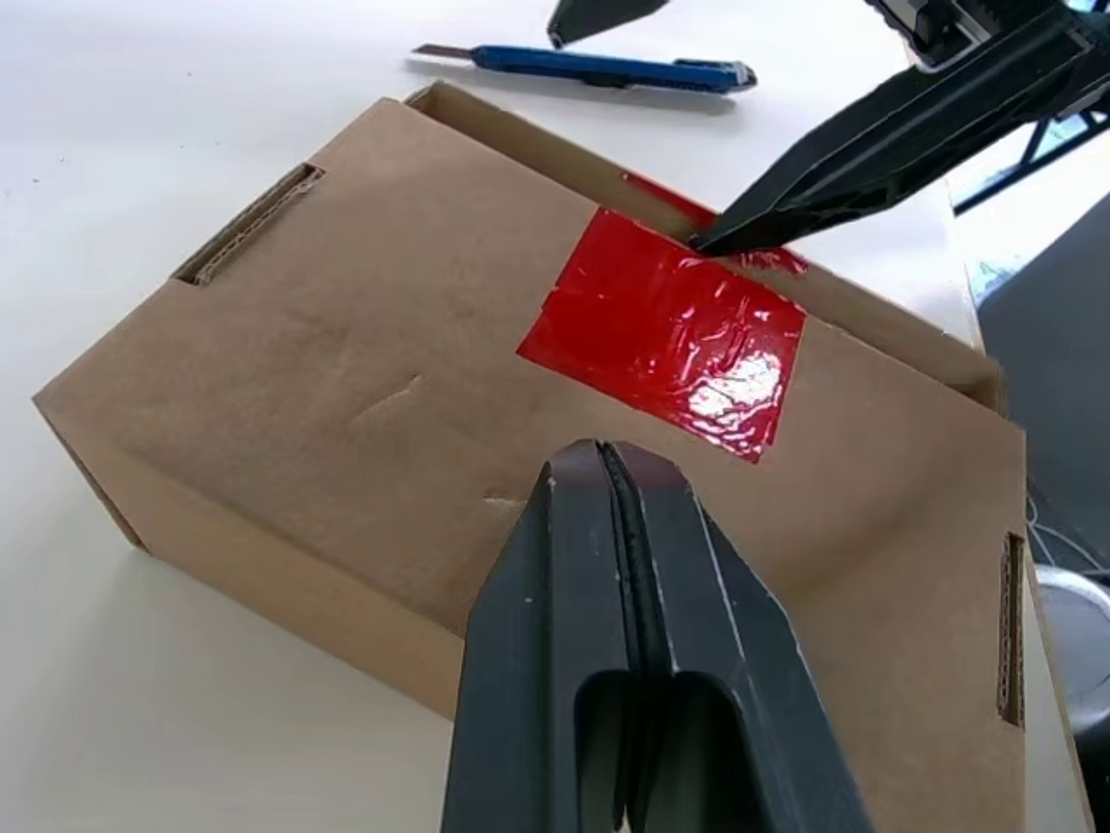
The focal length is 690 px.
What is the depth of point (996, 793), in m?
0.09
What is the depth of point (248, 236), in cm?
11.7
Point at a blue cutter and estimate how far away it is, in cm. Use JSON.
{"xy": [699, 77], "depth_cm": 27.4}
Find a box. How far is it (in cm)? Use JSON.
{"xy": [321, 424], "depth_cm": 9.9}
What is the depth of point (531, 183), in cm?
13.9
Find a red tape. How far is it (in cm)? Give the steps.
Location: (649, 321)
Edges: (559, 279), (782, 391)
Apparent size = sqrt((782 - 559)^2 + (391 - 279)^2) = 250 px
Actual size ≈ 4.6 cm
Depth = focal length * actual size / apparent size = 690 * 4.6 / 250 = 12.7 cm
